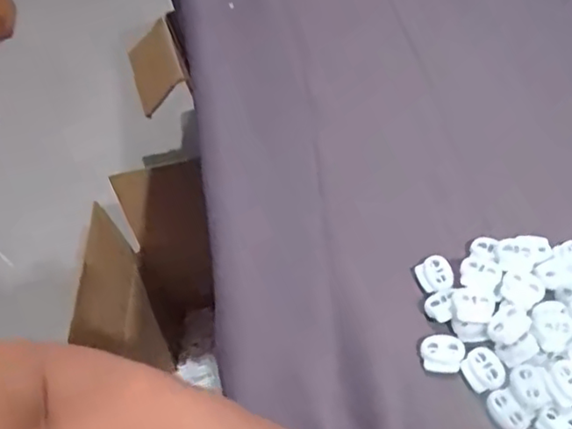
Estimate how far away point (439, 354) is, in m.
0.307
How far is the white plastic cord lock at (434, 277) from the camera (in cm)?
33.7
